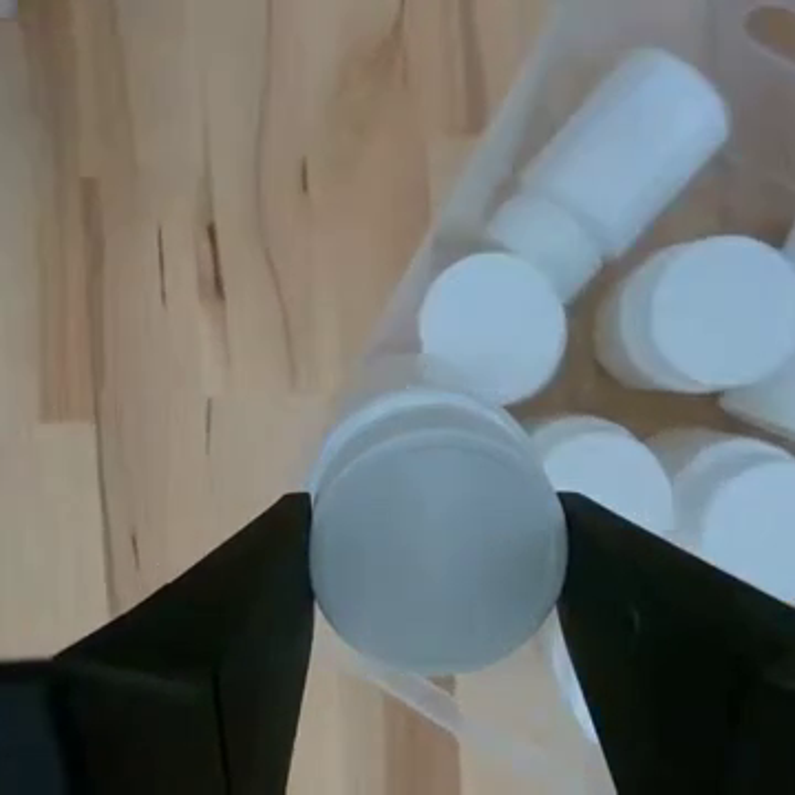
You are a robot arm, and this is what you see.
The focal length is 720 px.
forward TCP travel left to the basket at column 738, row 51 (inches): 6.5
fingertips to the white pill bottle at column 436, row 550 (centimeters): 1.3
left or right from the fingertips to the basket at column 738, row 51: right
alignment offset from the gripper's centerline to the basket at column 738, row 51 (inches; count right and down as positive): (4.3, -3.4)
